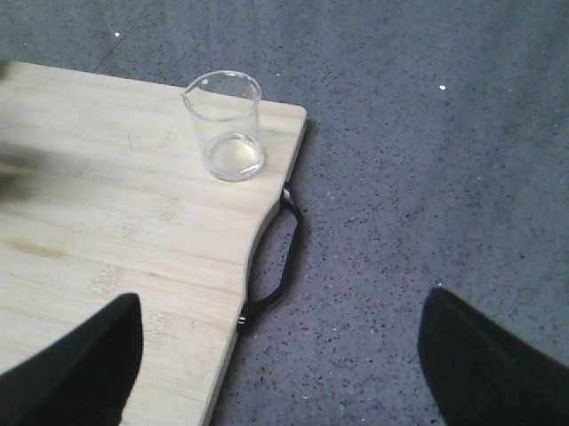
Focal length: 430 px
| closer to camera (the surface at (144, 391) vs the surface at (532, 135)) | the surface at (144, 391) |
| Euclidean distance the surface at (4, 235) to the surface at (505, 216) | 33.7 cm |
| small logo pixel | no small logo in view |
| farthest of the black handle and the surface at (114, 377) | the black handle |
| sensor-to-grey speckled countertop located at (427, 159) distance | 34.6 cm |
